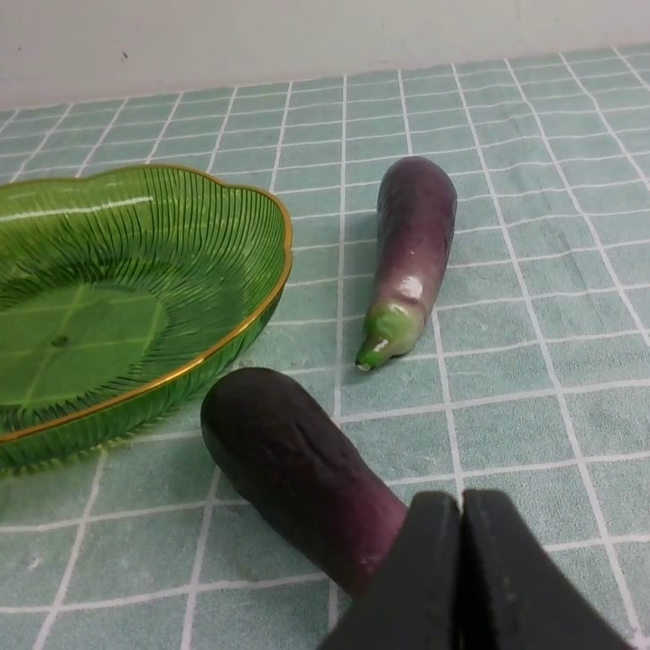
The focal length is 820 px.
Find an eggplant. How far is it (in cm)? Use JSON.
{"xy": [418, 190], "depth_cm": 44.5}
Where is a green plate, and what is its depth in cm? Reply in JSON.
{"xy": [44, 312], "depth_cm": 44.7}
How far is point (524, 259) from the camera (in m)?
0.455
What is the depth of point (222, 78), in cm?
75.8
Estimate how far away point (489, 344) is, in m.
0.390
